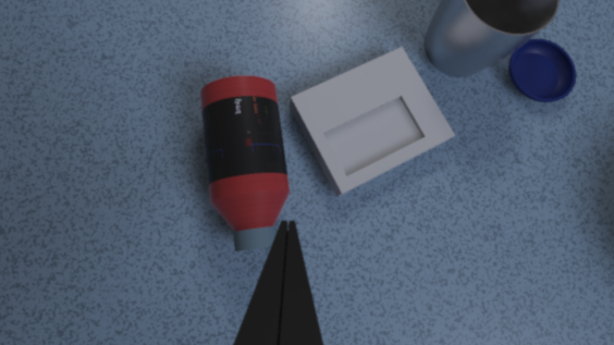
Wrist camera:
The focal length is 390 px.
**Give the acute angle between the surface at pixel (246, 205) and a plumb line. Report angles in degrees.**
About 56°.

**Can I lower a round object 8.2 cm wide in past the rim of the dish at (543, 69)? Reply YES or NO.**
NO.

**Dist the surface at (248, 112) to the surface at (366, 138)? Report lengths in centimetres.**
About 9.8 cm.

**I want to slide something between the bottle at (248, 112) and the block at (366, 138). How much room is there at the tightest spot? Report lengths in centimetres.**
About 1.2 cm.

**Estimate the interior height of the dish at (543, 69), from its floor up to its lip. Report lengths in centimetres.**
About 1.0 cm.

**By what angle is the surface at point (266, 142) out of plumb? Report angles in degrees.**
About 57°.

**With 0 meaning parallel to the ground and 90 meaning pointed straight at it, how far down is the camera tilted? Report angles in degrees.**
About 78°.

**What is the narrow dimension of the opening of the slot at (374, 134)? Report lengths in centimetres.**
About 3.8 cm.

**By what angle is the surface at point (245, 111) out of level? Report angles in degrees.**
About 9°.

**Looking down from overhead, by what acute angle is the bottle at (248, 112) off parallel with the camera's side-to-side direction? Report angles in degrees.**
About 82°.

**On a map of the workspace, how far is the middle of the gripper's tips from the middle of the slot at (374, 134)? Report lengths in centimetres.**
About 10.5 cm.

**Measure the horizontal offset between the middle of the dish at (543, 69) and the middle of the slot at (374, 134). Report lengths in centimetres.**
About 16.7 cm.

